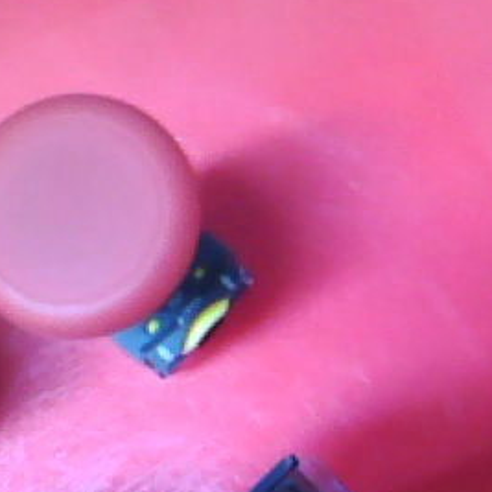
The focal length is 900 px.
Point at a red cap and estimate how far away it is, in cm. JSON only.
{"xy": [80, 201], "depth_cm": 14.0}
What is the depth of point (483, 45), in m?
0.217
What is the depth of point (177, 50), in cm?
22.2
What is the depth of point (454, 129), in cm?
21.5
